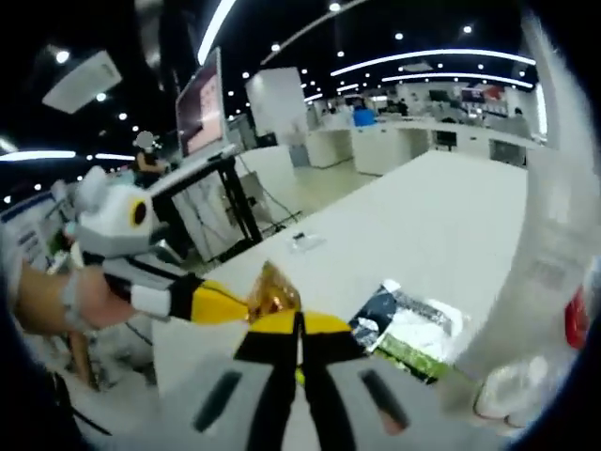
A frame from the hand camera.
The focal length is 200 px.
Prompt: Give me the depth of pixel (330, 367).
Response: 5.9 centimetres

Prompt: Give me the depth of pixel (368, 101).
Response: 381.8 centimetres

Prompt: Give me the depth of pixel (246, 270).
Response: 31.5 centimetres

